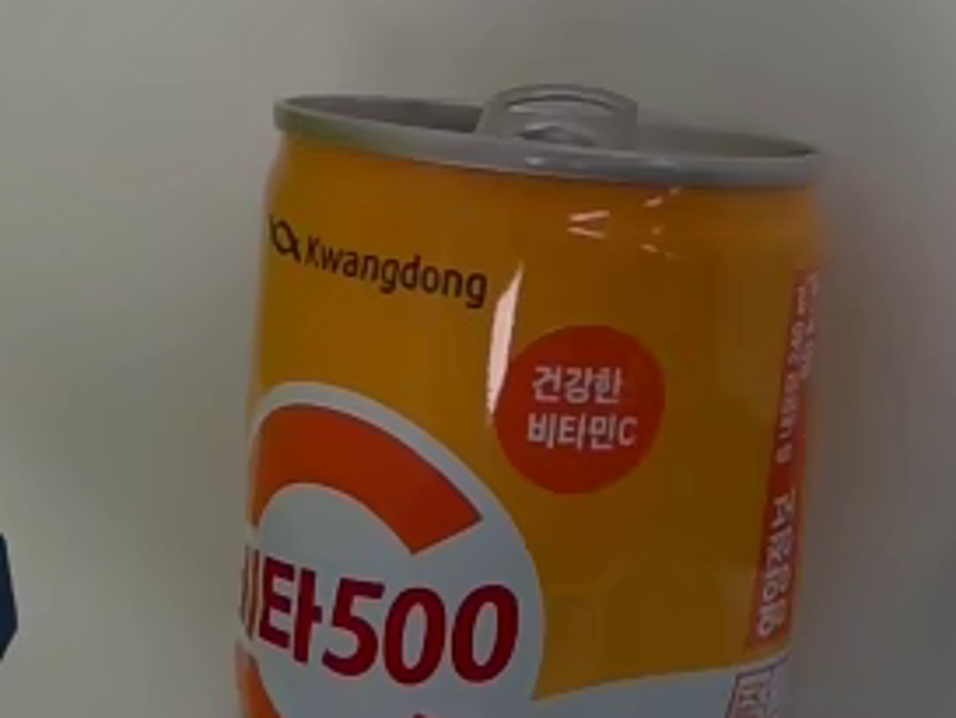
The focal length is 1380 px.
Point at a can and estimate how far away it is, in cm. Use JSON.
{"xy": [527, 460], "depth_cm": 10.6}
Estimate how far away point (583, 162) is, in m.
0.10
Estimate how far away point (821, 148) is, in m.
0.15
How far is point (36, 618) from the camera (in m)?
0.19
